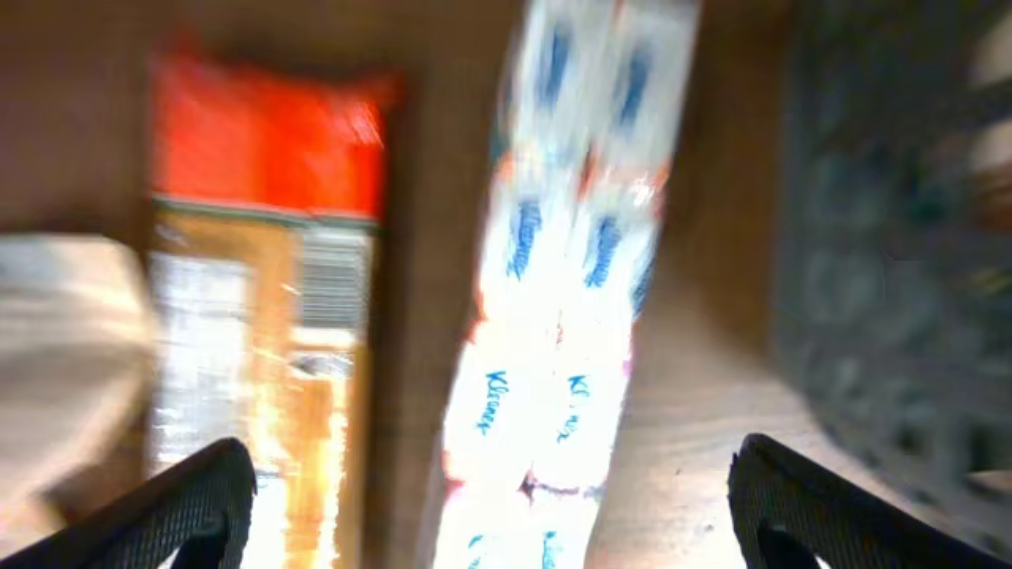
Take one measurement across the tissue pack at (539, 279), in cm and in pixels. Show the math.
Real span ≈ 5.5 cm
Edge pixels: (479, 269), (643, 298)
Apparent span = √((643 − 479)² + (298 − 269)²) = 167 px
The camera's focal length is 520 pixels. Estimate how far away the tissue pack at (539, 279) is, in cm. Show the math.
Distance from the camera = focal length × real span / apparent span = 520 × 5.5 / 167 = 17.1 cm
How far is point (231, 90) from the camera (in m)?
0.18
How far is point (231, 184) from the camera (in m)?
0.18
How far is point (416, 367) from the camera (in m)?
0.23
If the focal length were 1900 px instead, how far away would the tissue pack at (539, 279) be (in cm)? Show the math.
Distance from the camera = focal length × real span / apparent span = 1900 × 5.5 / 167 = 62.6 cm
